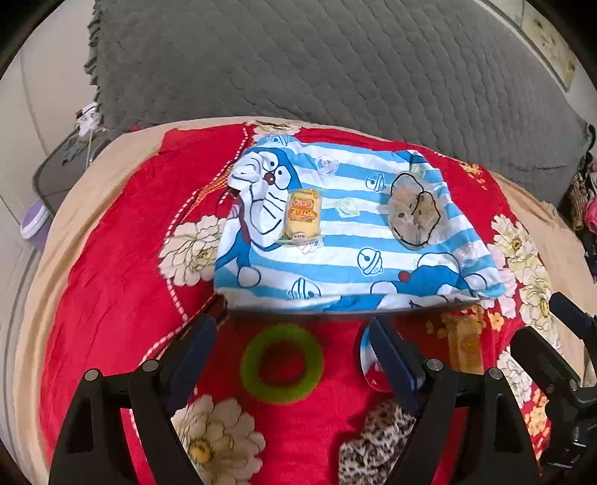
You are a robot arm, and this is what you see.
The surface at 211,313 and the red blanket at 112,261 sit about 153mm from each other.
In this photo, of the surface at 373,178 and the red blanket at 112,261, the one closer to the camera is the red blanket at 112,261.
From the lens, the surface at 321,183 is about 335mm away.
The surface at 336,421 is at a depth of 174mm.
